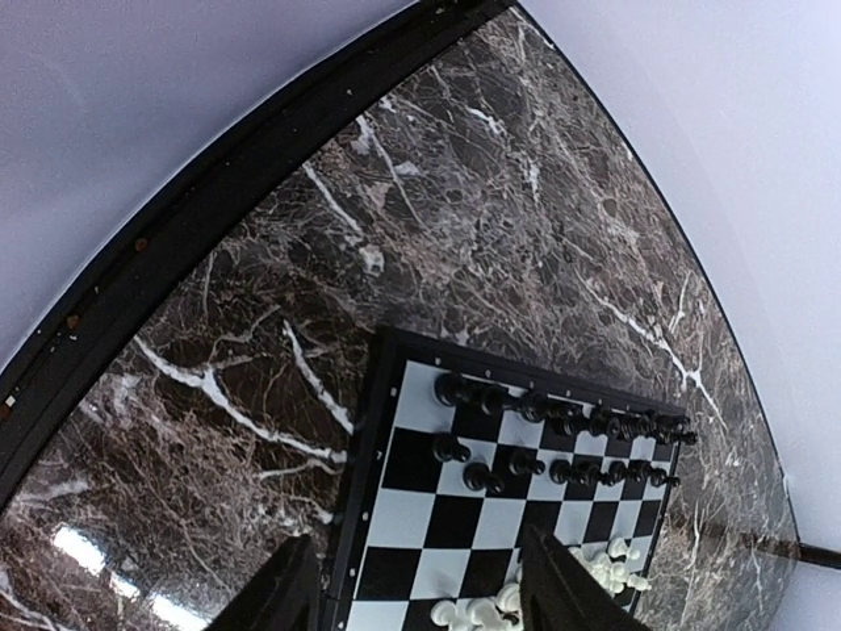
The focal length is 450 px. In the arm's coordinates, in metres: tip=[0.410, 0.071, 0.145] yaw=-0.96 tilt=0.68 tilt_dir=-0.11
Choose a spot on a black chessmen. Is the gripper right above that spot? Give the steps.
Black chessmen: pixel (477, 476)
Going straight down, the gripper lands at: (291, 447)
Error right in the picture ≈ 0.094 m
Error up in the picture ≈ -0.022 m
Picture right, in the arm's axes = (cos(yaw), sin(yaw)) = (cos(-0.96), sin(-0.96)) = (0.574, -0.819)
Picture up, in the arm's axes = (-sin(yaw), cos(yaw)) = (0.819, 0.574)
Move = error right × picture right + error up × picture up = 0.094 × (0.574, -0.819) + (-0.022) × (0.819, 0.574) = (0.036, -0.090) m
Target = tip + move = (0.410, 0.071) + (0.036, -0.090) = (0.446, -0.019) m
Length of the move = √(0.036² + (-0.090)²) = 0.097 m
Lined up (within 0.02 m)? 0.097 ≥ 0.02, so no
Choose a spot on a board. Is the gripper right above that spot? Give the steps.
Board: pixel (425, 539)
Going straight down, the gripper lands at: (291, 447)
Error right in the picture ≈ 0.064 m
Error up in the picture ≈ -0.055 m
Picture right, in the arm's axes = (cos(yaw), sin(yaw)) = (cos(-0.96), sin(-0.96)) = (0.574, -0.819)
Picture up, in the arm's axes = (-sin(yaw), cos(yaw)) = (0.819, 0.574)
Move = error right × picture right + error up × picture up = 0.064 × (0.574, -0.819) + (-0.055) × (0.819, 0.574) = (-0.008, -0.084) m
Target = tip + move = (0.410, 0.071) + (-0.008, -0.084) = (0.402, -0.013) m
Length of the move = √((-0.008)² + (-0.084)²) = 0.084 m
Lined up (within 0.02 m)? 0.084 ≥ 0.02, so no
